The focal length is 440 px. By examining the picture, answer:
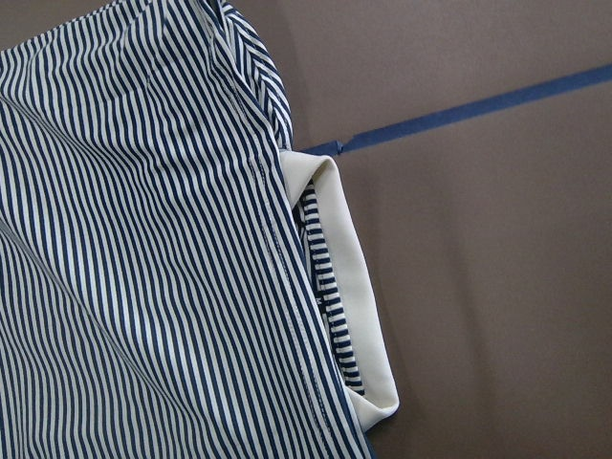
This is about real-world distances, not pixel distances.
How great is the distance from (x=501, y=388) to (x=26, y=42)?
0.421m

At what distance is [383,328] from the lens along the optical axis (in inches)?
11.11

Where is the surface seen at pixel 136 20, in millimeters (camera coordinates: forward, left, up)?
(313, 121, 147)

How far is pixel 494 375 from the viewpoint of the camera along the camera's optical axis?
0.266 metres

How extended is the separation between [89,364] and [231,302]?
11.5 centimetres

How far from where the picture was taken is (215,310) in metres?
0.288

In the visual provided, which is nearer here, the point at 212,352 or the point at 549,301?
the point at 549,301

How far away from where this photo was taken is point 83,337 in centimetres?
30.7

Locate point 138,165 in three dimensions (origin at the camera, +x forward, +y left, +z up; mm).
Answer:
(304, 116, 43)

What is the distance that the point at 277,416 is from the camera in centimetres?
27.6

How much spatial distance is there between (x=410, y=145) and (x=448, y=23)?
83 mm

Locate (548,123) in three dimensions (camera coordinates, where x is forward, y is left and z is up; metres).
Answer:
(0.270, -0.147, 0.064)

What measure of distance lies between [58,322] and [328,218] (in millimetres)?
206

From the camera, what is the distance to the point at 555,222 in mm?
265

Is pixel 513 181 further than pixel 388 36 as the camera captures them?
No

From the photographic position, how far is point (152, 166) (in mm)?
297

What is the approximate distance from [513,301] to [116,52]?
0.315m

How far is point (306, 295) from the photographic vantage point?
0.276m

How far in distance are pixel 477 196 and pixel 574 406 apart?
5.30 inches

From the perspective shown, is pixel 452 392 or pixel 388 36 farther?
pixel 388 36

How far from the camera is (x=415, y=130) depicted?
0.284 meters
